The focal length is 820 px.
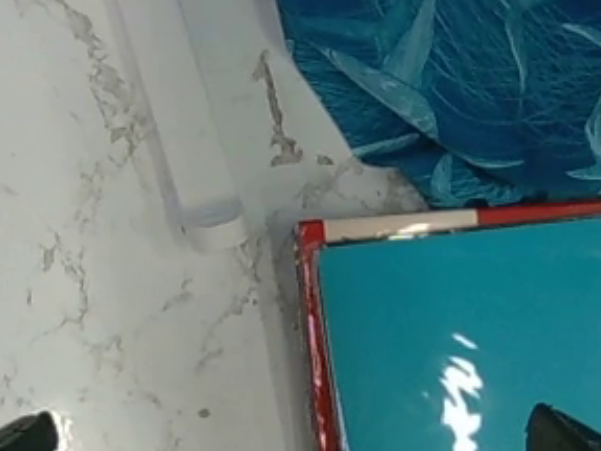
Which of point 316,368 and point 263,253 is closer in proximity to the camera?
point 316,368

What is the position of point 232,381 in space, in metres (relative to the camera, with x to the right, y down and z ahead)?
(-0.035, 0.079, 0.412)

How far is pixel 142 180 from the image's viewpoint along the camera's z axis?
1.390ft

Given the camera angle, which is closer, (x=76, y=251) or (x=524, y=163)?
(x=524, y=163)

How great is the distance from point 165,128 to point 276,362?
0.129 m

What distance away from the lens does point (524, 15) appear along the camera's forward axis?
1.133 ft

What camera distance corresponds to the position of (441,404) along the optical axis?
39.8 centimetres

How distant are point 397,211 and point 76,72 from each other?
18.1 centimetres

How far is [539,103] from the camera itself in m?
0.355

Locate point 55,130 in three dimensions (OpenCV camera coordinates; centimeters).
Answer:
(-12.4, -4.7, 42.1)

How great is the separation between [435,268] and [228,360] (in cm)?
11.4

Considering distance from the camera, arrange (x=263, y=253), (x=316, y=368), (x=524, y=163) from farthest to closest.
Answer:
(x=263, y=253) → (x=316, y=368) → (x=524, y=163)

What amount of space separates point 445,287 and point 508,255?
0.037m

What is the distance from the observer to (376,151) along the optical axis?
0.444m

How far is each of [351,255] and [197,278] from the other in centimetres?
8.0

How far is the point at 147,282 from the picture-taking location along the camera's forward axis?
414mm

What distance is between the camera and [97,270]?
41.1 centimetres

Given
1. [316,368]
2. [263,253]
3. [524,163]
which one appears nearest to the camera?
[524,163]

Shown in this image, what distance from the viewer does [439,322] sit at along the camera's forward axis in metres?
0.406

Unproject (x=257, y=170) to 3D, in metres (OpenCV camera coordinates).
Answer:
(-0.022, -0.028, 0.435)

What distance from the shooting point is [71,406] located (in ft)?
1.298

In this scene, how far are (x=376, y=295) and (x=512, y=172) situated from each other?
8.7 centimetres
